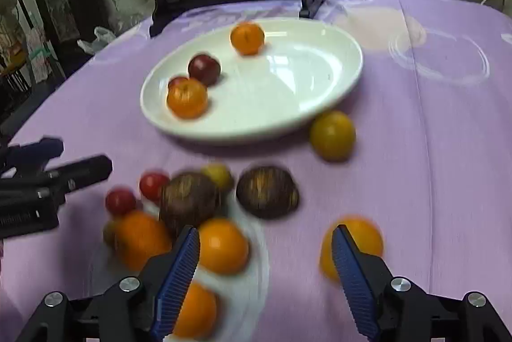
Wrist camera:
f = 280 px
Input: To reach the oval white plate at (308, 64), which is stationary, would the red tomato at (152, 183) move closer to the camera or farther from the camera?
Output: farther
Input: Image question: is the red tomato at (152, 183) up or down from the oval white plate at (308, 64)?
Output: down
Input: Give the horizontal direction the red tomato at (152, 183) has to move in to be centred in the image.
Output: right
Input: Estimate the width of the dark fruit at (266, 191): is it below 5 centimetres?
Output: Yes.
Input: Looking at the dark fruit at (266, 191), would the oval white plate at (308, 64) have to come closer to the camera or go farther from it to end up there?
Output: closer
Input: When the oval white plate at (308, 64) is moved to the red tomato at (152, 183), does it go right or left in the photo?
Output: left
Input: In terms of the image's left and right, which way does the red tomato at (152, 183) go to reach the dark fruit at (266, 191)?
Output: right
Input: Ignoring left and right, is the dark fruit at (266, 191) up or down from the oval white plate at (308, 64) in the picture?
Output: down
